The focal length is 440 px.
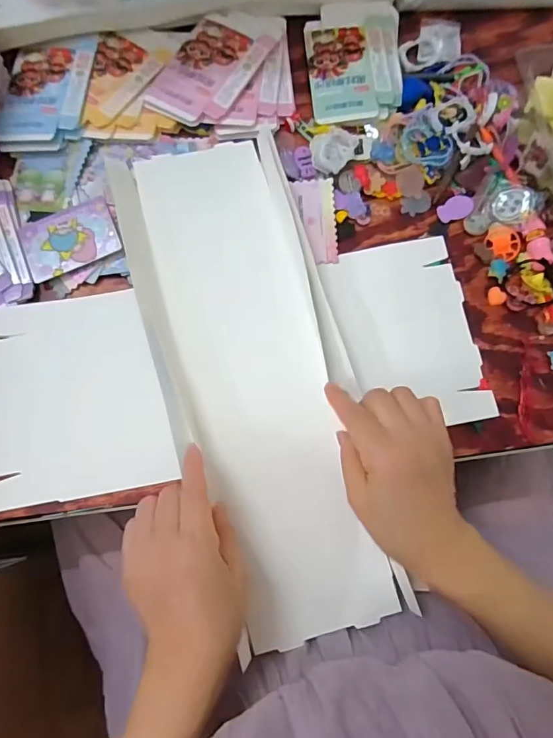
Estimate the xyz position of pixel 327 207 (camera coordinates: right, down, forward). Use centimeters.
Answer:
(5.0, -15.9, 44.3)

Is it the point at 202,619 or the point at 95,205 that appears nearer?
the point at 202,619

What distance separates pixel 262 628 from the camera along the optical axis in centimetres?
34.5

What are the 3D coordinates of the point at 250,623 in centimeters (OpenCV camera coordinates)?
(-2.1, 20.5, 34.5)

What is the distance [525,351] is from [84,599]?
50.9cm

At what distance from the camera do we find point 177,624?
0.890 ft

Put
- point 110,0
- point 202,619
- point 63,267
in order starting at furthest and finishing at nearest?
point 110,0
point 63,267
point 202,619

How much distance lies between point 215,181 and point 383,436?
0.307 m

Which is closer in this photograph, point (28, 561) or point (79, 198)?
point (79, 198)

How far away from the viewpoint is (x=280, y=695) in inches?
9.55

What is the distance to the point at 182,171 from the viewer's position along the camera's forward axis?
1.471ft

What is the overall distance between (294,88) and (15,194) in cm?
30.8

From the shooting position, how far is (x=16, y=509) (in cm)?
36.6

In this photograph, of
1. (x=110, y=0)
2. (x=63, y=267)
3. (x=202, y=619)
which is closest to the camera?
(x=202, y=619)

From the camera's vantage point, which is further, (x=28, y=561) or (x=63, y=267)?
(x=28, y=561)

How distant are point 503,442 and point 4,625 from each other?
54.4 cm

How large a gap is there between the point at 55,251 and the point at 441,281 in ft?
1.216

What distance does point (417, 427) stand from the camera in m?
0.316

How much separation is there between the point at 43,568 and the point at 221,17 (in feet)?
2.130

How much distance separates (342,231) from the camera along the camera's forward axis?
443mm

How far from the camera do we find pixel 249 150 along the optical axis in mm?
459

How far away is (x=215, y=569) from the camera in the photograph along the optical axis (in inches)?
11.10

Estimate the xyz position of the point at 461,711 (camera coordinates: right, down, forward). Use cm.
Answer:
(9.1, 16.9, 21.2)
